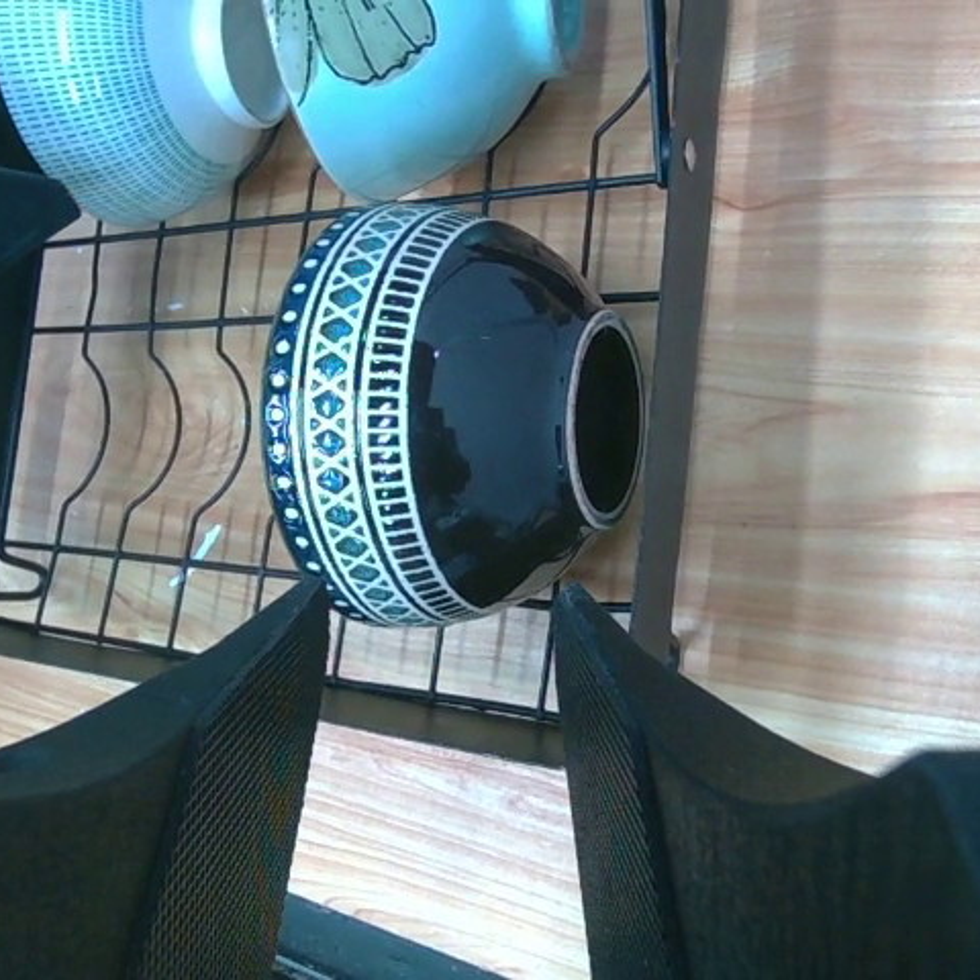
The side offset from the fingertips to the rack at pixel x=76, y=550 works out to 16 cm left.
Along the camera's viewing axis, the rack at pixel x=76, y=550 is 37 cm out.
